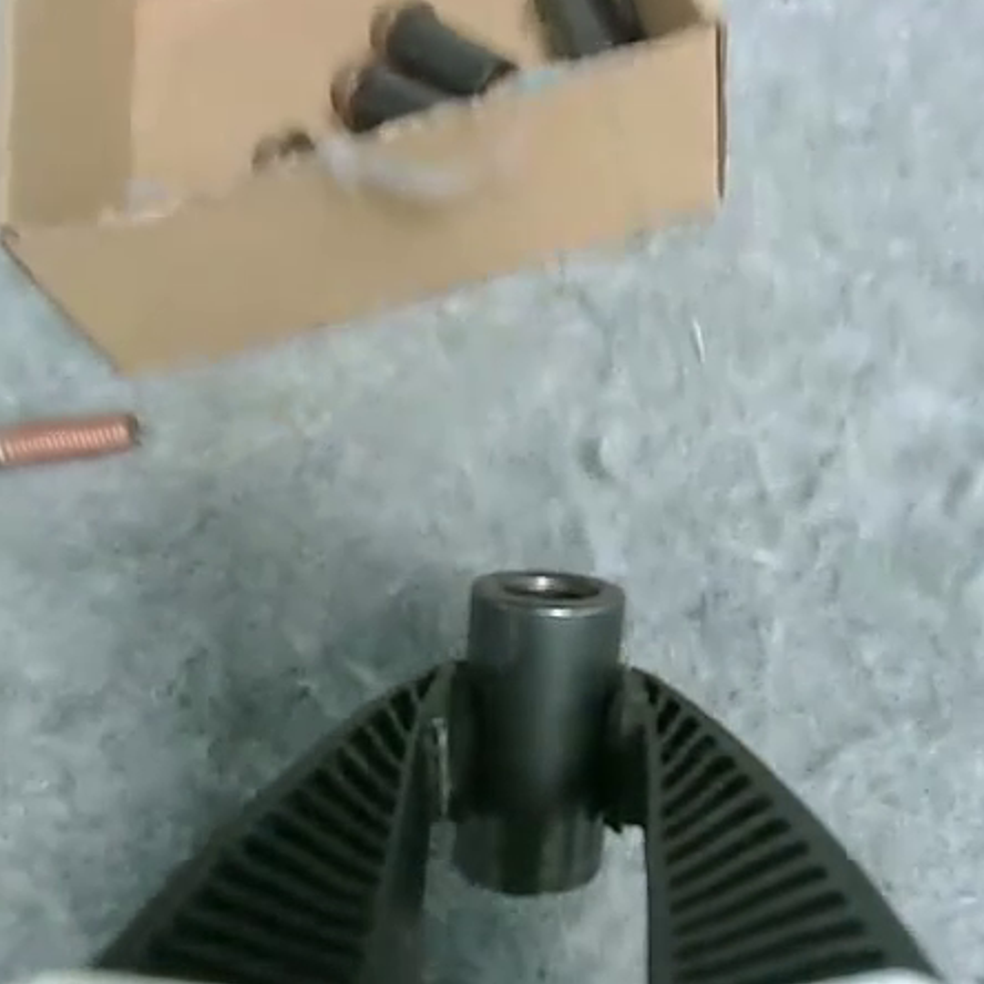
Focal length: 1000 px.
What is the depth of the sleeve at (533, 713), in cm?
12.3
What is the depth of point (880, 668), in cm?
18.2
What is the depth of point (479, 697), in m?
0.12
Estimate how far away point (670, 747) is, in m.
0.11
